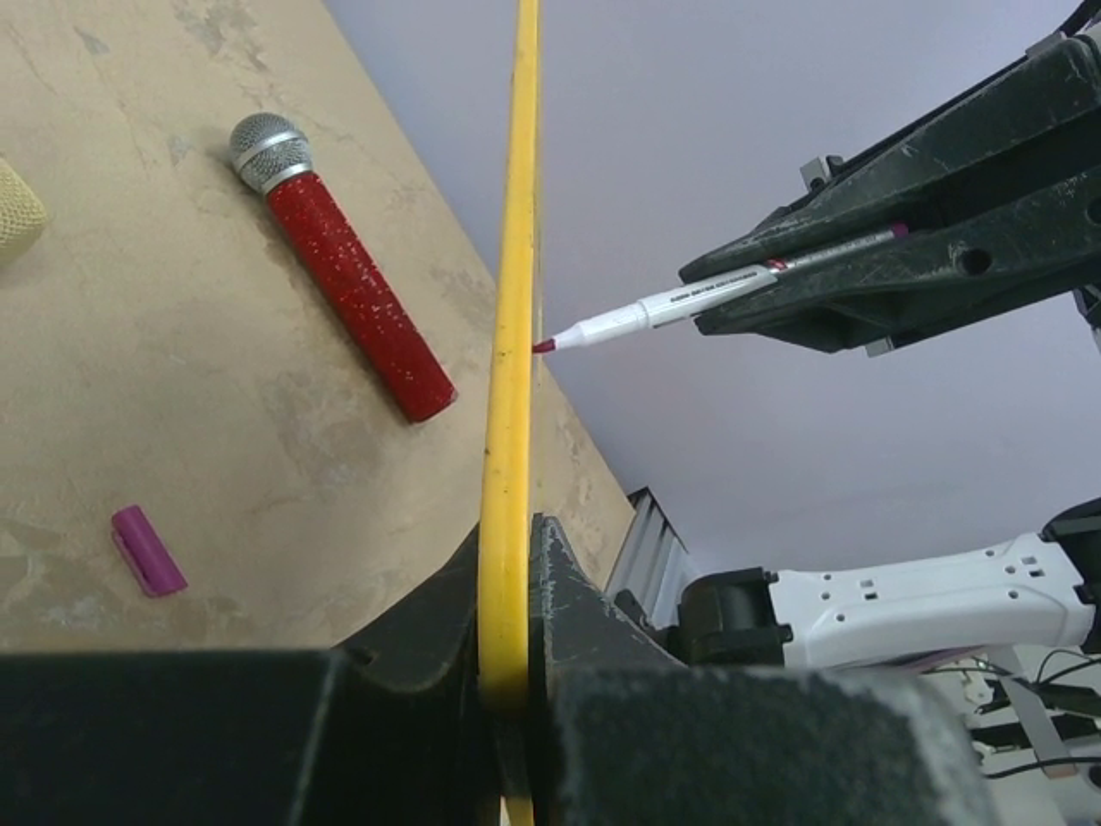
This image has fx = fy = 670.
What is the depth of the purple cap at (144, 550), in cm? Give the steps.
Actual span ≈ 4.0 cm
Edges: (121, 511), (169, 593)
Apparent span = √((169 − 121)² + (593 − 511)²) = 95 px
Depth = focal length × actual span ÷ apparent span = 670 × 4.0 ÷ 95 = 28.2 cm
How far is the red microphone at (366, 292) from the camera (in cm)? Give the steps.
Actual span ≈ 22.7 cm
Edges: (246, 118), (445, 407)
Apparent span = √((445 − 246)² + (407 − 118)²) = 351 px
Depth = focal length × actual span ÷ apparent span = 670 × 22.7 ÷ 351 = 43.3 cm
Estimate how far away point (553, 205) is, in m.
0.725
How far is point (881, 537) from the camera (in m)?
0.758
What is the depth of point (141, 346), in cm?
33.3
